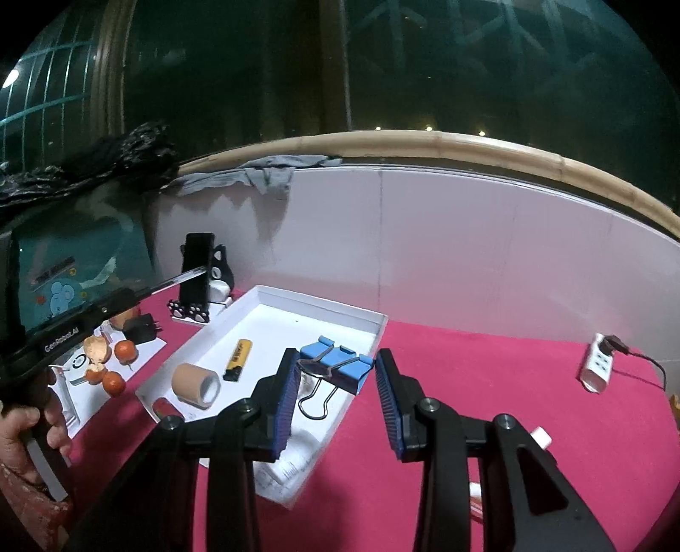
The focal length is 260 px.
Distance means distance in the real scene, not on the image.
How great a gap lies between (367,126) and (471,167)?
0.752 ft

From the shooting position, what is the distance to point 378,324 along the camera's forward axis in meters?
0.405

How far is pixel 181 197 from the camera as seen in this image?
0.476 metres

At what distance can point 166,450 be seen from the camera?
5.0 cm

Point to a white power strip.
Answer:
[597,361]

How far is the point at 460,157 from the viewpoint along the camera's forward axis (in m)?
0.319

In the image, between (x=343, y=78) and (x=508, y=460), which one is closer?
(x=508, y=460)

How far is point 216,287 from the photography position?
471 millimetres

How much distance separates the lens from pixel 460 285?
14.82 inches

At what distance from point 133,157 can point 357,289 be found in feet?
1.707

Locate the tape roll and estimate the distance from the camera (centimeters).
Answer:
(196, 384), 27.0 centimeters

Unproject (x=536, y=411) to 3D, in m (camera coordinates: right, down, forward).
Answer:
(0.266, 0.167, 0.245)

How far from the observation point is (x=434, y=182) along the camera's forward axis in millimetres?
320

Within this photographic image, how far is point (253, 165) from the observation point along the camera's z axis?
0.404 metres

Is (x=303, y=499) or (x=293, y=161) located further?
(x=293, y=161)

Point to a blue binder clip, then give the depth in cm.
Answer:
(335, 364), 11.4 cm

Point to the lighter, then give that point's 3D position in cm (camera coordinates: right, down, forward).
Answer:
(238, 359), at (-14.4, 10.6, 35.3)

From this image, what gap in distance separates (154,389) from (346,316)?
325mm

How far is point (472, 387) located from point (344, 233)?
0.297 m

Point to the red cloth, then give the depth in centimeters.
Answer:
(488, 382), 30.6 centimeters

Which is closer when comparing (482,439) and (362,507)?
(482,439)

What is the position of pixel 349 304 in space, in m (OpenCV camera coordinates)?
(0.021, 0.031, 0.463)
